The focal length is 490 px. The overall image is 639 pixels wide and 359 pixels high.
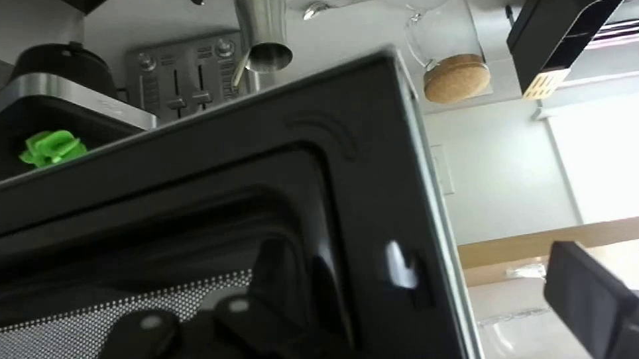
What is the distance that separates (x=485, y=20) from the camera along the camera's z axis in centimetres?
101.3

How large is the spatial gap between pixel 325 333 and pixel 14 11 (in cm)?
76.9

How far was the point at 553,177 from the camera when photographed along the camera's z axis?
1.075 metres

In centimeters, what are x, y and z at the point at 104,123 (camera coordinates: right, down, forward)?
(-24.0, -6.2, 55.0)

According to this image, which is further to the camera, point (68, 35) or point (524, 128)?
point (524, 128)

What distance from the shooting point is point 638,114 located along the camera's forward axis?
1.087 meters

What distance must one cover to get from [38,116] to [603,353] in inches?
21.37

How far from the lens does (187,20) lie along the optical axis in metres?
0.892

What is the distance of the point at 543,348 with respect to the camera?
866 mm

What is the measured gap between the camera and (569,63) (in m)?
0.869

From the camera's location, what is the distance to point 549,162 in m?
1.087

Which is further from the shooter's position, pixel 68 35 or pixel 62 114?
pixel 68 35

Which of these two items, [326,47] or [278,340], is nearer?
[278,340]

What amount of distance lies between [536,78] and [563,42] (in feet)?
0.342

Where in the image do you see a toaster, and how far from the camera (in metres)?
(187, 71), 0.907 metres

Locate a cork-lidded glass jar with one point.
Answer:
[449, 45]

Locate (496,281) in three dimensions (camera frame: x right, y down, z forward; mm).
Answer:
(323, 186, 877)

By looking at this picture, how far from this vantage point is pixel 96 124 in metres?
0.545

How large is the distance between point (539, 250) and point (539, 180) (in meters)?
0.341
